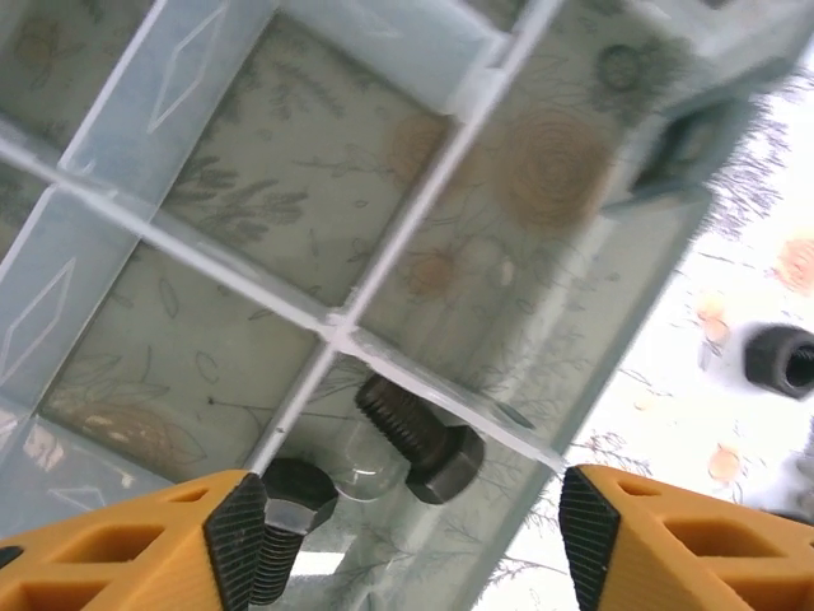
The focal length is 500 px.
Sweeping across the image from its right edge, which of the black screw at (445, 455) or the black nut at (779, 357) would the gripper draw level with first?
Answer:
The black nut.
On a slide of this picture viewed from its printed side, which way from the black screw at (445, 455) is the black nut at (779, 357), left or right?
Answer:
Right.
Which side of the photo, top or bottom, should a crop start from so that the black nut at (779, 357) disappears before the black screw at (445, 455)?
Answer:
Top.
